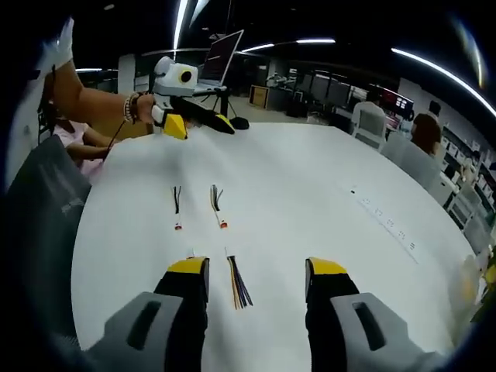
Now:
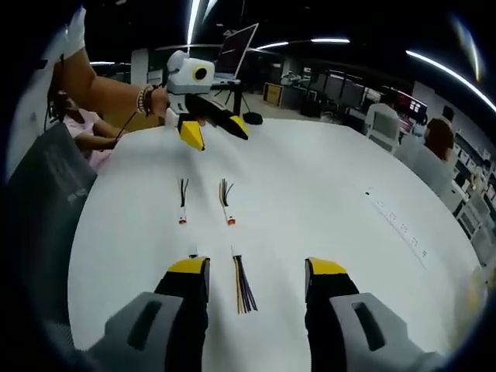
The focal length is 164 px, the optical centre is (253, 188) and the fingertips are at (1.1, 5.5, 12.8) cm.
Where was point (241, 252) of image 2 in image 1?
[234, 252]
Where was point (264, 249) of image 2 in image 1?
[256, 249]
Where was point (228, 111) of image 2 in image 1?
[213, 112]
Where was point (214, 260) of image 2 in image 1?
[210, 261]
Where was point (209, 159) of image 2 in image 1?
[198, 165]
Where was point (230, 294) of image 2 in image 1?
[227, 292]
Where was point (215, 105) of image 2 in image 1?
[201, 106]
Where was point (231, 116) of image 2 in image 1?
[216, 114]
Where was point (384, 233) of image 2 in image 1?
[372, 229]
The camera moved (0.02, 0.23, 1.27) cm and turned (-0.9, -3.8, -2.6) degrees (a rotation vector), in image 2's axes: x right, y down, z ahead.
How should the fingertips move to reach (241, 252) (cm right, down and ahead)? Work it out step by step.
In image 1: (234, 252)
Lens distortion: small
Without the rotation = (234, 252) rotated by (0.9, 3.8, 2.6) degrees = (242, 248)
Disparity in y = 248 - 252 = -4 px, too small to triangulate
Estimated depth ~ 18.6 cm
Right of the camera ~ -1.4 cm
Down from the camera ~ 7.7 cm
Offset = (right, down, depth) - fingertips = (-1.4, 7.7, 18.6) - (1.1, 5.5, 12.8) = (-2.5, 2.2, 5.8) cm
If I closed now, would that point be between the fingertips? no
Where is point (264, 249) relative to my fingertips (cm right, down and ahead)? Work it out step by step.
In image 1: (256, 249)
Lens distortion: small
Without the rotation = (256, 249) rotated by (0.9, 3.8, 2.6) degrees = (264, 247)
Disparity in y = 247 - 249 = -2 px, too small to triangulate
Estimated depth ~ 19.3 cm
Right of the camera ~ 1.3 cm
Down from the camera ~ 7.5 cm
Offset = (right, down, depth) - fingertips = (1.3, 7.5, 19.3) - (1.1, 5.5, 12.8) = (0.2, 2.0, 6.5) cm
If I closed now, would that point be between the fingertips? no
